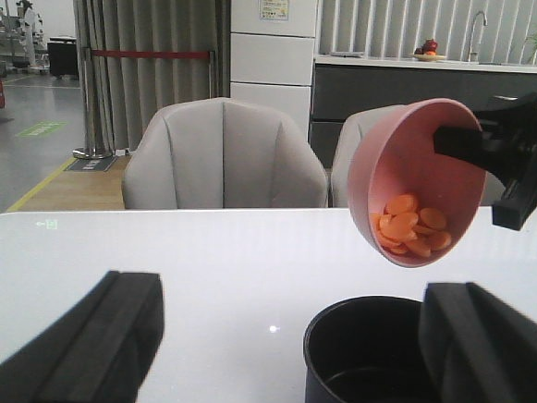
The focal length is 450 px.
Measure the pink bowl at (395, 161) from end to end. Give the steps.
Actual size ~ 12.6 cm
Opposite edges: (416, 103), (416, 266)
Apparent size = 266 - 103 = 163 px
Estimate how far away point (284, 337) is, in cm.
53.4
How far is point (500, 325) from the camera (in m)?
0.088
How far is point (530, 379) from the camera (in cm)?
7.8
